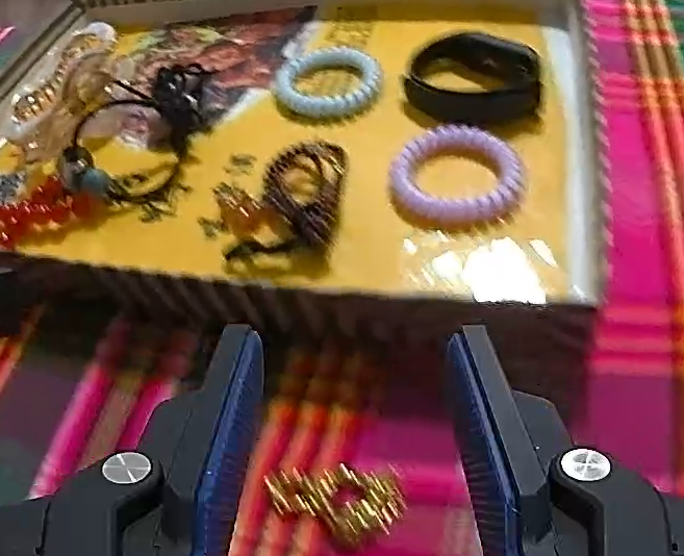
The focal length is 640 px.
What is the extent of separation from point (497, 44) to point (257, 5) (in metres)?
0.166

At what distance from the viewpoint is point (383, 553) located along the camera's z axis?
0.568ft

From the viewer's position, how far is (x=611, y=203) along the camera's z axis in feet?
0.783

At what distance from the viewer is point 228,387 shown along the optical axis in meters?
0.101

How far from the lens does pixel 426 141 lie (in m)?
0.262

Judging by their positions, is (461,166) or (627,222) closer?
(627,222)

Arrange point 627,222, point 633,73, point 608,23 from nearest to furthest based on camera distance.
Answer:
1. point 627,222
2. point 633,73
3. point 608,23

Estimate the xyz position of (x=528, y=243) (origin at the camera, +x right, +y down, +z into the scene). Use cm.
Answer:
(6.9, -1.2, 23.2)

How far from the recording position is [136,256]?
0.258 m

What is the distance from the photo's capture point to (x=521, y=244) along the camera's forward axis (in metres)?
0.233

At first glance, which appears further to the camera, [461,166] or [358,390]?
[461,166]

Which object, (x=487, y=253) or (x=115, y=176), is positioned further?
(x=115, y=176)

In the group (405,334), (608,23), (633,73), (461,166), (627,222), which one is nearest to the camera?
(405,334)

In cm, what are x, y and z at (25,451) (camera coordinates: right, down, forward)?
(-11.5, 6.7, 21.0)

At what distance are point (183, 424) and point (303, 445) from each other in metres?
0.110

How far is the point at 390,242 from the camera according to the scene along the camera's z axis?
24.2 cm

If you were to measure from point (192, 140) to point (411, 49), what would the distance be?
0.124 m

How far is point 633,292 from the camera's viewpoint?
212 mm

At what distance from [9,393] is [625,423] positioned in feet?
0.727

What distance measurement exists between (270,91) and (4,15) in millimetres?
642

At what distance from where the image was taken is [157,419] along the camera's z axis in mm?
94

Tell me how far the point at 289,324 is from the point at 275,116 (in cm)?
12.6

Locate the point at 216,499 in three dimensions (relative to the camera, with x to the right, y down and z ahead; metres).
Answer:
(-0.017, 0.030, 0.082)
